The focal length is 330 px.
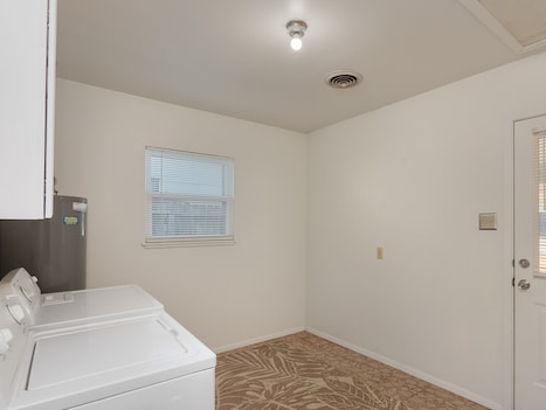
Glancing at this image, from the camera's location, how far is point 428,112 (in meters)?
2.74

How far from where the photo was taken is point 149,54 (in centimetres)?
240

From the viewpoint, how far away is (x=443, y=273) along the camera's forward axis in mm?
2543

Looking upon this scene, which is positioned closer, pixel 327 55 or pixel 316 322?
pixel 327 55

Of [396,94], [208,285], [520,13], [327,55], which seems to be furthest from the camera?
[208,285]

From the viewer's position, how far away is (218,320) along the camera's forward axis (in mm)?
3435

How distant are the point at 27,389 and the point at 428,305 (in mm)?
2629

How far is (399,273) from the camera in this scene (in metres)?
2.92

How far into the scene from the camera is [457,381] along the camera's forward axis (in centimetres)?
239

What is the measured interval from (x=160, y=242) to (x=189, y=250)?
29 centimetres

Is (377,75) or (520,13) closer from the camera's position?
(520,13)

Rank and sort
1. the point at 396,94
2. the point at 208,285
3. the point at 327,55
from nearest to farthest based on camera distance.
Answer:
the point at 327,55 → the point at 396,94 → the point at 208,285

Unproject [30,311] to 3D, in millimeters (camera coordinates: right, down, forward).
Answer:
(-1077, 487, 1608)

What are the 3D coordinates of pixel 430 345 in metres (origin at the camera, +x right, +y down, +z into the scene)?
(1.34, 1.19, 2.61)

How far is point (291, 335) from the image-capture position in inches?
152

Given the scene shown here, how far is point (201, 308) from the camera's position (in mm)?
3357

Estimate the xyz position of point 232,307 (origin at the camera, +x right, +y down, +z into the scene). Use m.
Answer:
(-0.41, 1.10, 3.53)

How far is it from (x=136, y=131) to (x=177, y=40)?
47.1 inches

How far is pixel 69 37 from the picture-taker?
2.25m

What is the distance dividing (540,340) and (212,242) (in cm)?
286

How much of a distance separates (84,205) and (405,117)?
269cm

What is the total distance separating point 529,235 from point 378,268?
136 cm
